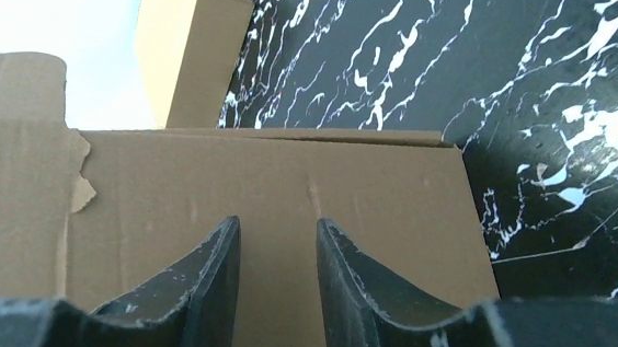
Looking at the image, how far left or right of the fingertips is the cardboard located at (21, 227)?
80 mm to the left or so.

